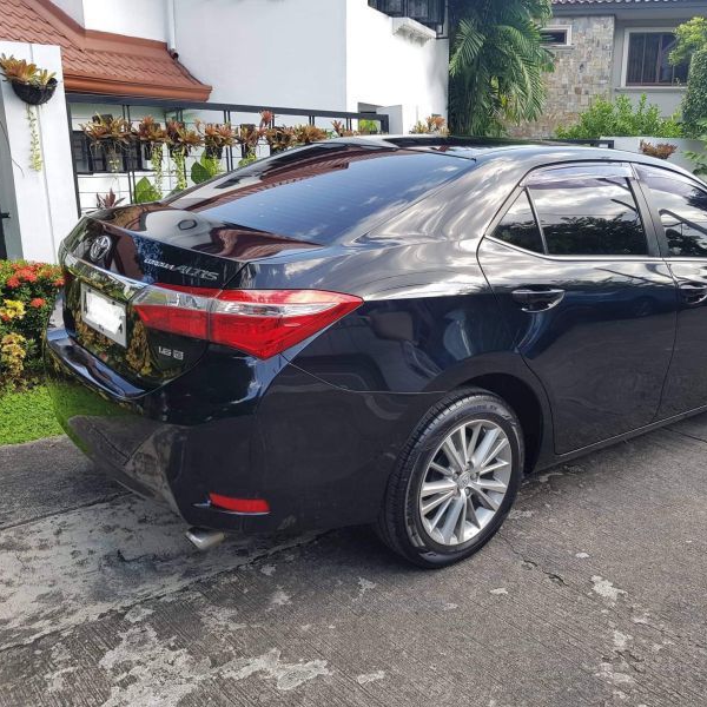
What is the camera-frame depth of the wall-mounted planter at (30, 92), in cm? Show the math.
Opposite edges: (11, 86), (57, 85)
Physical size parallel to the image plane ≈ 32.0 cm
Apparent size = √((57 − 11)² + (86 − 85)²) = 46 px
Focal length ≈ 790 px
Depth = focal length × physical size ÷ apparent size = 790 × 32.0 ÷ 46 = 549.6 cm
